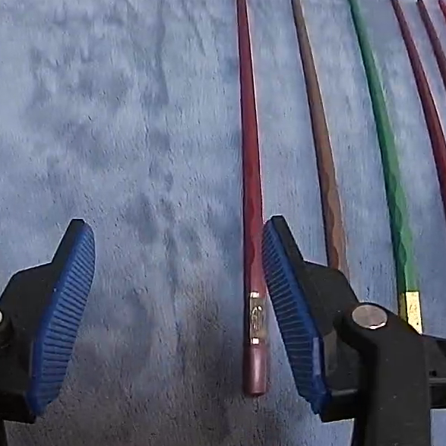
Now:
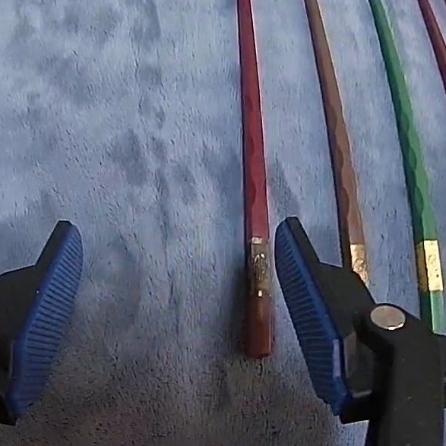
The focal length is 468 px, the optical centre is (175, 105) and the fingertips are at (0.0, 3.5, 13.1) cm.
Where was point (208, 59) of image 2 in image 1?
[213, 125]
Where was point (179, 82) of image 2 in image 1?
[186, 148]
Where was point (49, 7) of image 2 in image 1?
[64, 70]
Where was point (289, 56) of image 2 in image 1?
[287, 121]
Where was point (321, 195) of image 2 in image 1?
[312, 253]
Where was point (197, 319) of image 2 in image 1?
[202, 363]
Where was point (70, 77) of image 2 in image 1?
[85, 142]
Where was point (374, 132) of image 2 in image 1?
[364, 193]
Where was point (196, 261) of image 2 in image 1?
[201, 313]
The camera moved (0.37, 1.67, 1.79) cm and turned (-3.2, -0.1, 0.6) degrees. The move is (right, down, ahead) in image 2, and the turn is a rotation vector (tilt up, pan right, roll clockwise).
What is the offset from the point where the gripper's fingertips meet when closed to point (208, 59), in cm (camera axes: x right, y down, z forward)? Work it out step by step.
Match in image 1: (213, 125)
Lens distortion: small
Corrected for the turn = (213, 125) rotated by (3.2, 0.1, -0.6) degrees = (214, 98)
Disparity in y = 98 - 59 = 39 px
Pixels from centre = 98 - 105 = -7 px
Depth = (focal length * move down - pixels from centre * move ahead) / disparity = (468 * 1.67 - (-7) * 1.79) / 39 = (781.56 - (-12.53)) / 39 = 794.09 / 39 = 20.4 cm
Right of the camera = (x - centre x) * depth / focal length = (208 - 175) * 20.4 / 468 = 1.4 cm
Down from the camera = (y - centre y) * depth / focal length = (59 - 105) * 20.4 / 468 = -2.0 cm
Offset = (right, down, depth) - fingertips = (1.4, -2.0, 20.4) - (0.0, 3.5, 13.1) = (1.4, -5.5, 7.3) cm
Between the fingers? no
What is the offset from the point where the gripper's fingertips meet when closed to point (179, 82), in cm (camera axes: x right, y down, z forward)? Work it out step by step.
Match in image 1: (186, 148)
Lens distortion: small
Corrected for the turn = (186, 148) rotated by (3.2, 0.1, -0.6) degrees = (187, 122)
Disparity in y = 122 - 82 = 40 px
Pixels from centre = 122 - 105 = 17 px
Depth = (focal length * move down - pixels from centre * move ahead) / disparity = (468 * 1.67 - 17 * 1.79) / 40 = (781.56 - 30.43) / 40 = 751.13 / 40 = 18.8 cm
Right of the camera = (x - centre x) * depth / focal length = (179 - 175) * 18.8 / 468 = 0.2 cm
Down from the camera = (y - centre y) * depth / focal length = (82 - 105) * 18.8 / 468 = -0.9 cm
Offset = (right, down, depth) - fingertips = (0.2, -0.9, 18.8) - (0.0, 3.5, 13.1) = (0.2, -4.4, 5.7) cm
Between the fingers? no
